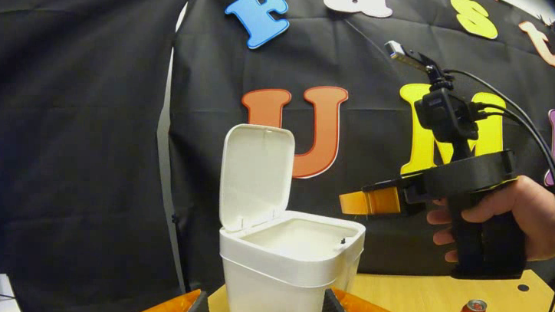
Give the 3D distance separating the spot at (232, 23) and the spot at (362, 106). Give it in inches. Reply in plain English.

Straight line: 23.8 inches.

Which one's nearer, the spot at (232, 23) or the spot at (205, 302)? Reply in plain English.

The spot at (205, 302) is nearer.

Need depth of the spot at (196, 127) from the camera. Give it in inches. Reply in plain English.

It's 30.6 inches away.

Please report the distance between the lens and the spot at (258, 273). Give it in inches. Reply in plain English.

It's about 10.8 inches away.

